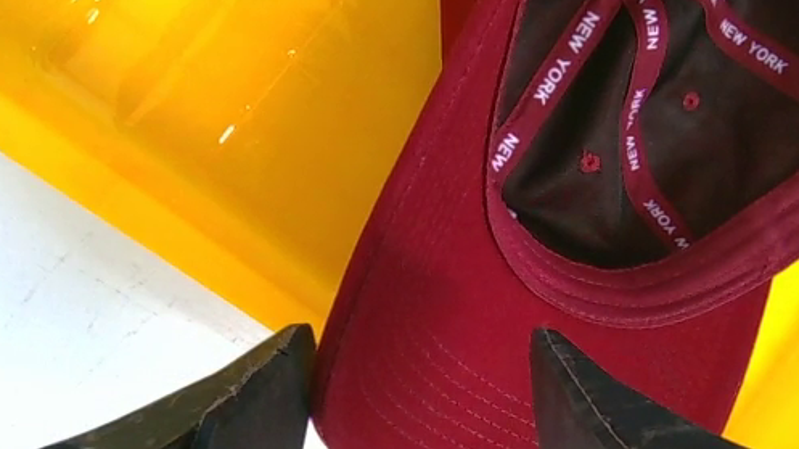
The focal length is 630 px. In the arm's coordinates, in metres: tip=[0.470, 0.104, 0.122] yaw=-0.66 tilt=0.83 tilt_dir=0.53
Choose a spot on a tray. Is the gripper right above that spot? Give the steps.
Tray: at (182, 57)
Where the gripper would land: (405, 332)
Error right in the image ≈ -0.049 m
Error up in the image ≈ 0.080 m
Image right, in the arm's axes = (cos(yaw), sin(yaw)) = (cos(-0.66), sin(-0.66)) = (0.790, -0.613)
Image up, in the arm's axes = (-sin(yaw), cos(yaw)) = (0.613, 0.790)
Move = error right · image right + error up · image up = -0.049 · (0.790, -0.613) + 0.080 · (0.613, 0.790) = (0.010, 0.093) m
Target = tip + move = (0.470, 0.104) + (0.010, 0.093) = (0.480, 0.197) m
Distance to move = √(0.010² + 0.093²) = 0.094 m
Lined up (within 0.02 m)? 0.094 ≥ 0.02, so no
